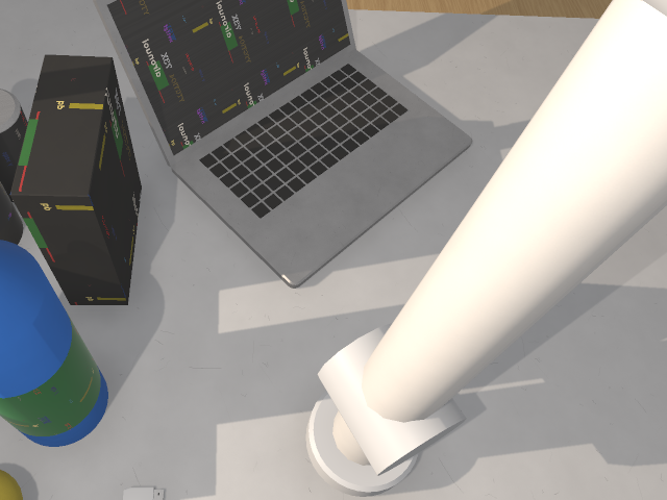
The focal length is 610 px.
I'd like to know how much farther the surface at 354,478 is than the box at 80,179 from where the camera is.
~3.0 in
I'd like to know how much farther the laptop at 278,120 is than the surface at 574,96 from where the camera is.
~22.1 in
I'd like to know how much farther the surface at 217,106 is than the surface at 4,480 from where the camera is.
~9.6 in
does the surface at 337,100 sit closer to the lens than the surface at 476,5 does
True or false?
True
